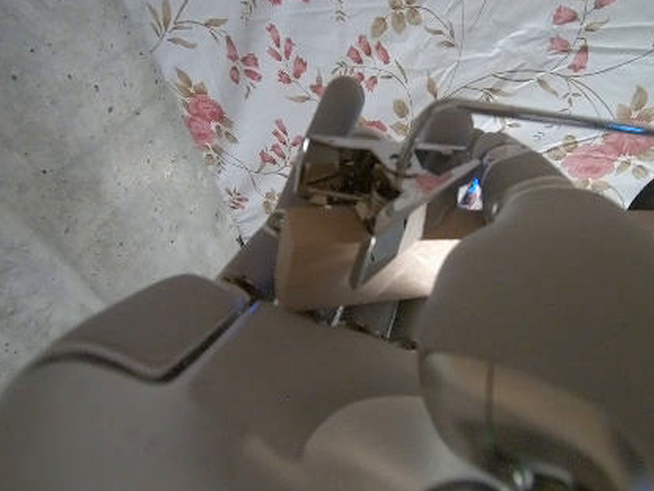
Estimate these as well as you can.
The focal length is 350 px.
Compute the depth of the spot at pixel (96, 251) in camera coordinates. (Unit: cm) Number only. 62.6
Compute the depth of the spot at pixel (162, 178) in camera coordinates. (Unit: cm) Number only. 74.8
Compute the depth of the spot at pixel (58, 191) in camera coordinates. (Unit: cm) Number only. 55.3
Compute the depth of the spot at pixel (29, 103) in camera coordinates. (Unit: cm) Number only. 50.2
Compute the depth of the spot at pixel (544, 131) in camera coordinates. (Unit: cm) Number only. 41.6
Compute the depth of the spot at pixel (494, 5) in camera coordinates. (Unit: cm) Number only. 35.1
